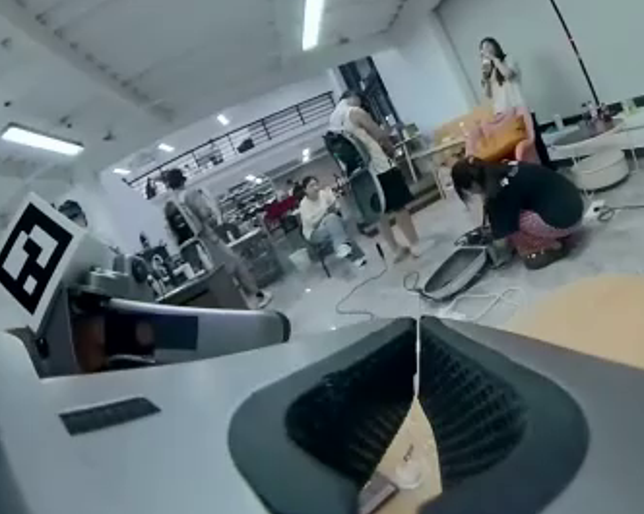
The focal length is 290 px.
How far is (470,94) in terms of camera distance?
3.331 meters

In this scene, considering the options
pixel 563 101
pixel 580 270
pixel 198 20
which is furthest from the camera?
pixel 198 20

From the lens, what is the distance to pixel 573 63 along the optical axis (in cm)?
169.4

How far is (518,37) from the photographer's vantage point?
2.107 meters

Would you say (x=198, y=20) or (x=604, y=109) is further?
(x=198, y=20)

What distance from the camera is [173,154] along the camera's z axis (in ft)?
18.410

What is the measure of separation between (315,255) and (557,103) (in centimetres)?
388.2

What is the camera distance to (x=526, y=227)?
1.277 meters

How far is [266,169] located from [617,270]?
17.791 ft

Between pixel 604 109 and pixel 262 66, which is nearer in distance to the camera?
pixel 604 109

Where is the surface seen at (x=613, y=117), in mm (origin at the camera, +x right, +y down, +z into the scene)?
(2364, -1044, 1433)

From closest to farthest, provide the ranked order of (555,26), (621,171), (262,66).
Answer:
(621,171) < (555,26) < (262,66)

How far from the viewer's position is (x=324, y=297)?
3.196 meters

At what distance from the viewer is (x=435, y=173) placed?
13.320 feet

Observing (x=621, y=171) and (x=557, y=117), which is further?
(x=557, y=117)

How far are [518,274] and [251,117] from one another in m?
5.409

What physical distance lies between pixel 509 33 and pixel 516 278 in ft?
9.564

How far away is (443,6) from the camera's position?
2876 mm

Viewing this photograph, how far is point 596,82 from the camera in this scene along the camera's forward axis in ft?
5.194

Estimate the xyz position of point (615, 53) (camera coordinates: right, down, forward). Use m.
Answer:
(2.419, -1.635, 1.238)

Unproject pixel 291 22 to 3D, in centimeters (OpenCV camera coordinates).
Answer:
(-58.3, -288.2, 307.3)

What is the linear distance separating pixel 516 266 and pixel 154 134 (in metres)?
5.211

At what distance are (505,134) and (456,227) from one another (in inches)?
44.81
